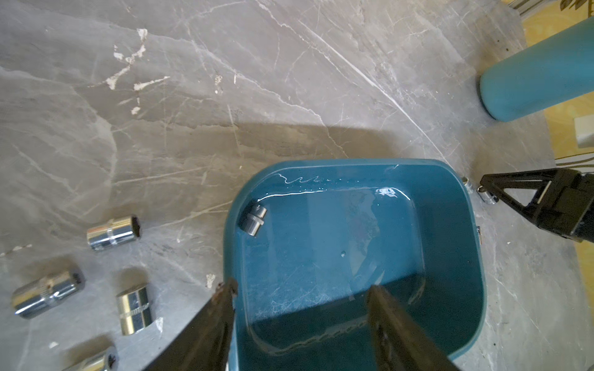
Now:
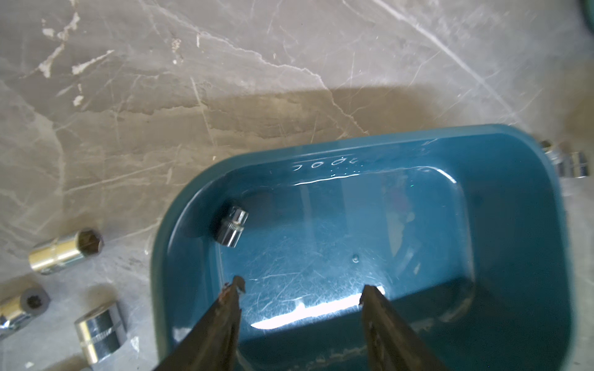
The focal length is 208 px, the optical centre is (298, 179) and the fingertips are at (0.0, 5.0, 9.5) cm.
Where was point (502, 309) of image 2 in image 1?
[444, 293]
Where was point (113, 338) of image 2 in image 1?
[147, 313]
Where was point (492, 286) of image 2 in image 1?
[436, 279]
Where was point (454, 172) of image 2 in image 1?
[410, 194]
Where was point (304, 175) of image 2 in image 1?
[309, 186]
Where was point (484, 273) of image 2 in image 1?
[431, 270]
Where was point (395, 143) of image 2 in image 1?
[373, 165]
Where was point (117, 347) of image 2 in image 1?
[150, 322]
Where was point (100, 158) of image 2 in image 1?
[148, 158]
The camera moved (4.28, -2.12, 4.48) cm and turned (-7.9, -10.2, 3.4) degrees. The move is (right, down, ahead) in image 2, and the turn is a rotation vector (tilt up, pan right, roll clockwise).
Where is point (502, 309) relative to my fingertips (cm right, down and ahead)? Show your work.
Match in image 1: (444, 293)
Lens distortion: small
With the camera's turn undone = (444, 293) rotated by (7.9, 10.2, -3.4) degrees = (502, 262)
Shift in y = 262 − 309 = -47 px
Pixels from centre = 262 − 179 = 83 px
Depth = (focal length × move down − pixels from centre × move ahead) ÷ shift = (208 × (-2.12) − 83 × 4.48) ÷ (-47) = (-440.96 − 371.84) ÷ (-47) = -812.8 ÷ (-47) = 17.3 cm
Right of the camera ≈ 17.1 cm
Down from the camera ≈ 10.2 cm
From the fingertips = (right, down, depth) − fingertips = (17.1, 10.2, 17.3) − (0.0, 5.0, 9.5) = (17.1, 5.2, 7.8) cm
Is that point where the fingertips would close? no
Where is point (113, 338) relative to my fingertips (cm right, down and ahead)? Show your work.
Match in image 1: (147, 313)
Lens distortion: small
With the camera's turn undone = (147, 313) rotated by (7.9, 10.2, -3.4) degrees = (211, 271)
Shift in x = 211 − 113 = 98 px
Pixels from centre = 211 − 298 = -87 px
Depth = (focal length × move right − pixels from centre × move ahead) ÷ shift = (208 × 4.28 − (-87) × 4.48) ÷ 98 = (890.24 − (-389.76)) ÷ 98 = 1280 ÷ 98 = 13.1 cm
Right of the camera ≈ -11.7 cm
Down from the camera ≈ 9.4 cm
From the fingertips = (right, down, depth) − fingertips = (-11.7, 9.4, 13.1) − (0.0, 5.0, 9.5) = (-11.7, 4.4, 3.6) cm
Is that point where the fingertips would close? no
